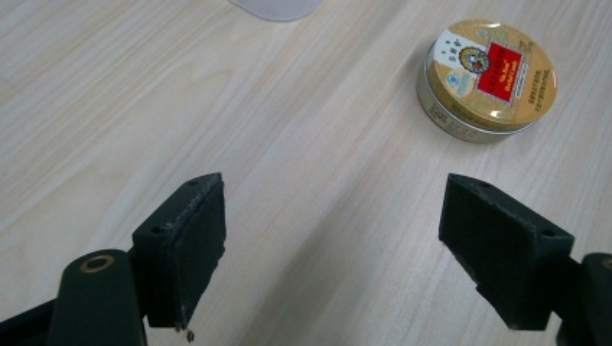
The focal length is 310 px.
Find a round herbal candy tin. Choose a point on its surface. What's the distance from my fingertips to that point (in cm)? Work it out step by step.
Where the fingertips would meet: pixel (332, 193), depth ≈ 11.4 cm
Round herbal candy tin: pixel (487, 80), depth ≈ 16.7 cm
Forward = object depth − fingertip depth = 16.7 − 11.4 = 5.3 cm
Right of the fingertips ≈ 8.7 cm
Down from the fingertips ≈ -5.8 cm
Distance = √(forward² + right² + down²) = √(5.3² + 8.7² + (-5.8)²) = 11.7 cm
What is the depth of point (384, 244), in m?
0.157
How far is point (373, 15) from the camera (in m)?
0.209
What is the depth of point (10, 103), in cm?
16.8
